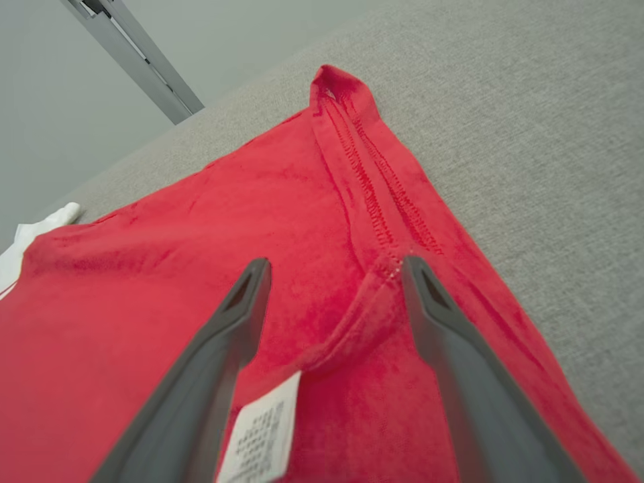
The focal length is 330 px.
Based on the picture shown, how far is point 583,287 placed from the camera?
10.5 cm

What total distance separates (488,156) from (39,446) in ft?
0.829

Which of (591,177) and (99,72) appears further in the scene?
(99,72)

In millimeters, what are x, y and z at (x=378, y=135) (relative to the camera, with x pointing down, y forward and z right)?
(-57, 178, 30)

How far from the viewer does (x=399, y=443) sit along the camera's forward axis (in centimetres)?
10.3

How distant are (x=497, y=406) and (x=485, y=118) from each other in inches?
5.66

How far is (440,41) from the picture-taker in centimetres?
22.0

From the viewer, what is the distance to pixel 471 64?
0.190 metres

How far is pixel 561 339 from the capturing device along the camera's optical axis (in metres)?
0.100

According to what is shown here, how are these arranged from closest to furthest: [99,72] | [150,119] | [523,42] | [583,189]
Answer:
[583,189]
[523,42]
[99,72]
[150,119]

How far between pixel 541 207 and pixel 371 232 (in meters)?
0.065

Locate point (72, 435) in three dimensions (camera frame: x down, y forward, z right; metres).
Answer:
(0.091, 0.151, -0.117)

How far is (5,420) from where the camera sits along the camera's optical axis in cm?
17.4

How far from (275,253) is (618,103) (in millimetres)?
165

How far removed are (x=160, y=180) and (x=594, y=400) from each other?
0.951ft

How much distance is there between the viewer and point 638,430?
83mm

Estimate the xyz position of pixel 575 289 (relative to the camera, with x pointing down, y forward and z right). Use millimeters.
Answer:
(16, 106, 83)

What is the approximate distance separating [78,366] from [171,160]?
0.175m

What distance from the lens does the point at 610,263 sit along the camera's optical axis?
10.6 cm

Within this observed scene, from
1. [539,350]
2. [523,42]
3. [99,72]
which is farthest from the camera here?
[99,72]

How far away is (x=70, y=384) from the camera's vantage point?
6.71 inches
